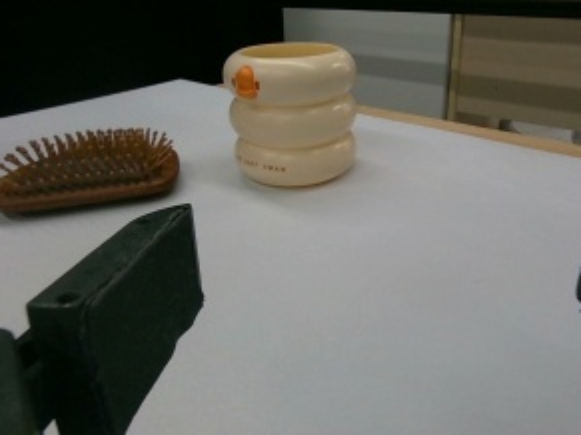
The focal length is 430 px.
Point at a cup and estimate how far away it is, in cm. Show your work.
Position in the image: (292, 114)
Endpoints: (230, 114), (354, 114)
Size in pixels = 354 - 230 = 124 px
Physical size ≈ 9.7 cm
Distance from the camera = focal length * physical size / size in pixels = 430 * 9.7 / 124 = 33.6 cm
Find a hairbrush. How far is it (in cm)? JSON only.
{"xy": [78, 170], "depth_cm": 32.9}
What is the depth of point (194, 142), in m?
0.452
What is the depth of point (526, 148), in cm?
42.2
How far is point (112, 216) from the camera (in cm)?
31.4
